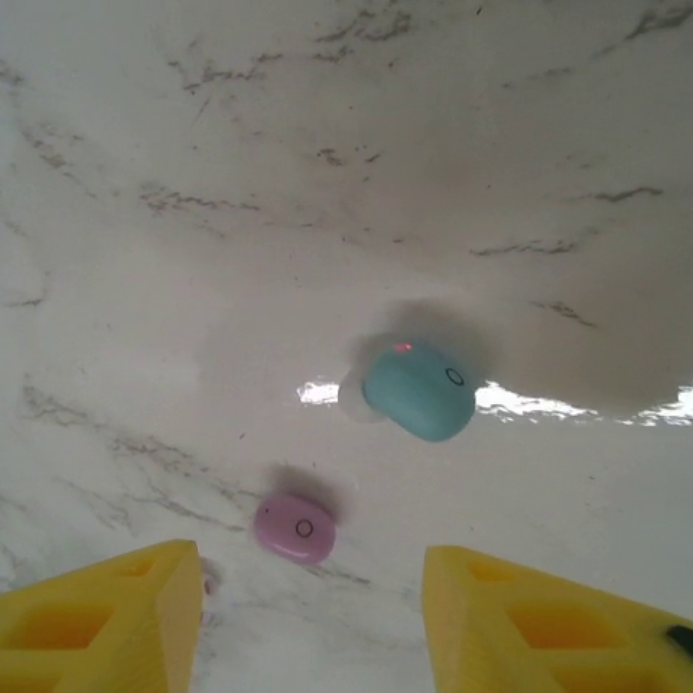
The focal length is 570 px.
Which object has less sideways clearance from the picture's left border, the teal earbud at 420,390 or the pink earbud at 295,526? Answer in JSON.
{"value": "the pink earbud"}
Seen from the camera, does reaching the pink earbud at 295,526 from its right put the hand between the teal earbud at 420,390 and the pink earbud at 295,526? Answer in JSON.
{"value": "yes"}
